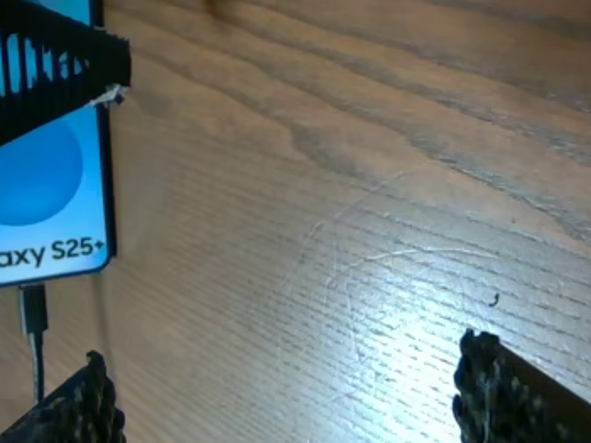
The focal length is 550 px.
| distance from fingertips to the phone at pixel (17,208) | 17.9 cm |
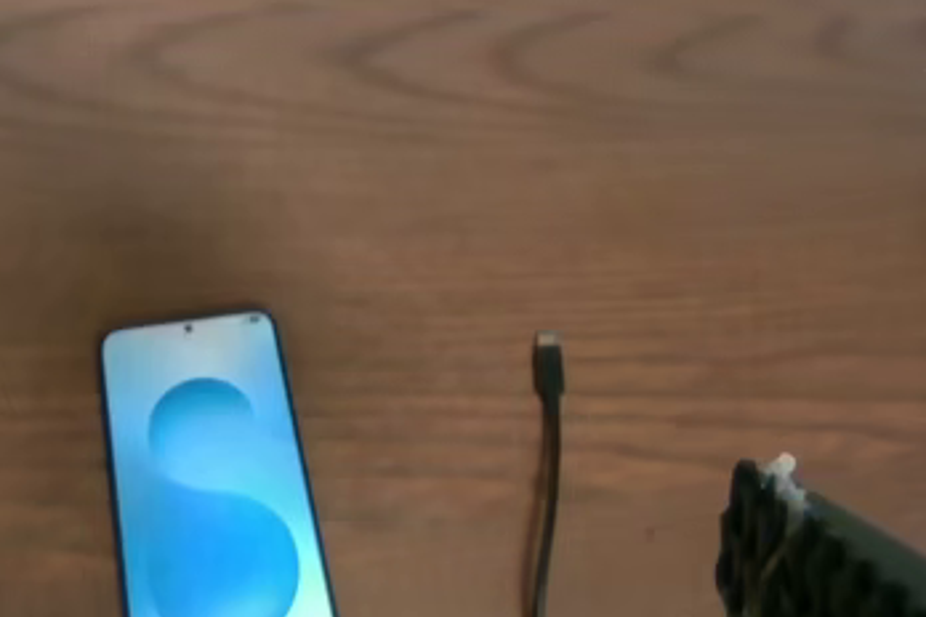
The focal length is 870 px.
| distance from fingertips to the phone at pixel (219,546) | 24.7 cm |
